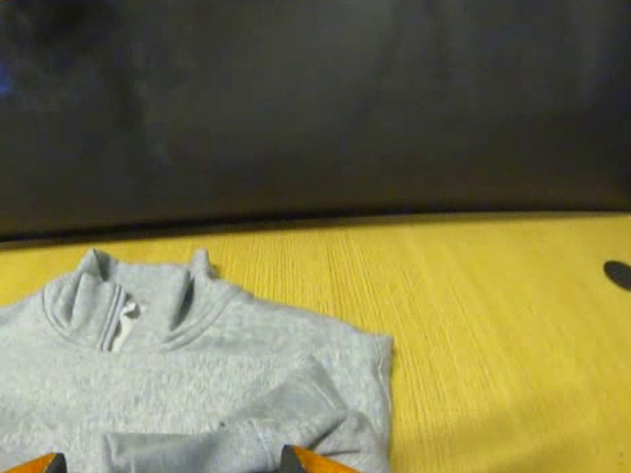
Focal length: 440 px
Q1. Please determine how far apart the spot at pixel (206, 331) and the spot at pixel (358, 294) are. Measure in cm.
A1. 12.7 cm

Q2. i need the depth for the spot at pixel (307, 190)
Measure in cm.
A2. 44.6 cm

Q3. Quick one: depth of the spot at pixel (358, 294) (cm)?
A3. 35.0 cm

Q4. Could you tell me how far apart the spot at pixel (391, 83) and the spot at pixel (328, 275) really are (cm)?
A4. 22.0 cm

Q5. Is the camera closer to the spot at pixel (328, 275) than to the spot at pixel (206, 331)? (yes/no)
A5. no

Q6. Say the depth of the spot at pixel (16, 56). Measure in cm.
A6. 33.0 cm

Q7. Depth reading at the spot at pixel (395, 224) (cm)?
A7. 45.2 cm

